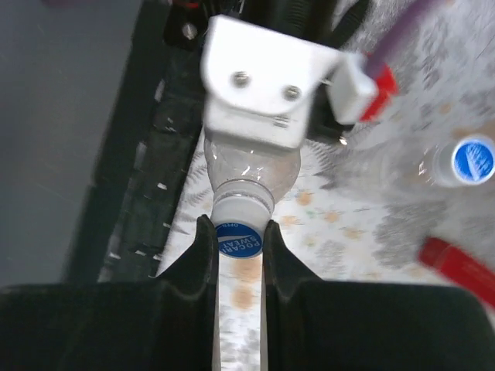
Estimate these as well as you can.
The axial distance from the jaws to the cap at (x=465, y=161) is 5.3cm.
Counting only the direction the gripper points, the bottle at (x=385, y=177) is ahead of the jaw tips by 18.8cm.
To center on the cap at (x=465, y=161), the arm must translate right.
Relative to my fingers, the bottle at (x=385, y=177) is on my right.
